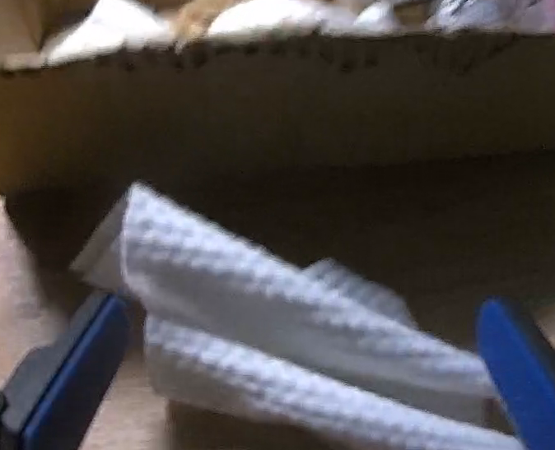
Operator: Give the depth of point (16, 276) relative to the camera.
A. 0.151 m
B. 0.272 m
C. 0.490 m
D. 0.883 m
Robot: A
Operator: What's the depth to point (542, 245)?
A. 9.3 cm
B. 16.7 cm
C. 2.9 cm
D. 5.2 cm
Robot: B
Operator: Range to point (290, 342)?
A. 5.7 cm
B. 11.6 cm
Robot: B
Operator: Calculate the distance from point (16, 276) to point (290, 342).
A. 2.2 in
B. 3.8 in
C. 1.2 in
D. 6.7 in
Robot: B
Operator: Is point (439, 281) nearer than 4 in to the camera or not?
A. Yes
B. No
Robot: B
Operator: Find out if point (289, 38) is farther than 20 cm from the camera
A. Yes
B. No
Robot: B
